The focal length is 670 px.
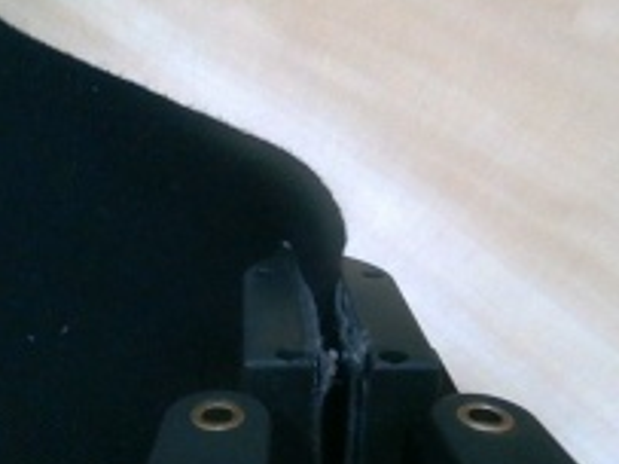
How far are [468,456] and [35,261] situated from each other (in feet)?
0.35

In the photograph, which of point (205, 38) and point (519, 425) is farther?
point (205, 38)

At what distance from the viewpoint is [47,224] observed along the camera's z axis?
141mm

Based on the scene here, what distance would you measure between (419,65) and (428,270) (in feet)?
0.30

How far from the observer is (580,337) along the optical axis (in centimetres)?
21.2

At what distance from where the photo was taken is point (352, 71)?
0.27 m

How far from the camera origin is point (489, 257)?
224 millimetres

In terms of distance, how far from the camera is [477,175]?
24.3 cm

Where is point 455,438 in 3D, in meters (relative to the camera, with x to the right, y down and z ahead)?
(0.014, 0.020, 0.066)

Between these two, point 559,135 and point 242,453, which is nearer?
point 242,453

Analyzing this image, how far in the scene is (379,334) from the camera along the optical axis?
81mm

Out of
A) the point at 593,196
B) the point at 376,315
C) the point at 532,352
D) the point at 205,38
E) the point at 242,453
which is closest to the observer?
the point at 242,453

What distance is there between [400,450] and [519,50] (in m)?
0.23

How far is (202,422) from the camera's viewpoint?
0.07 m

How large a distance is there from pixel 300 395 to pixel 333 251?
0.03m

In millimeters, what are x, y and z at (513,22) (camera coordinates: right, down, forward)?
(82, -84, 286)

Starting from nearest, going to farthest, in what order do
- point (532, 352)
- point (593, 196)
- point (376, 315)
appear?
point (376, 315) → point (532, 352) → point (593, 196)

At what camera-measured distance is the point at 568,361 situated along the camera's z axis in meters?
0.21

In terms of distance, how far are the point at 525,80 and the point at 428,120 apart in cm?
4.5

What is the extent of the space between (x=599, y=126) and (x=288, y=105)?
0.12 m

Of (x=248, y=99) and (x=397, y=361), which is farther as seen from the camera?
(x=248, y=99)

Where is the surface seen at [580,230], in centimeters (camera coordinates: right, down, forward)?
(9.1, 0.0, 23.3)

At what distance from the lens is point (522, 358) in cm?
20.6
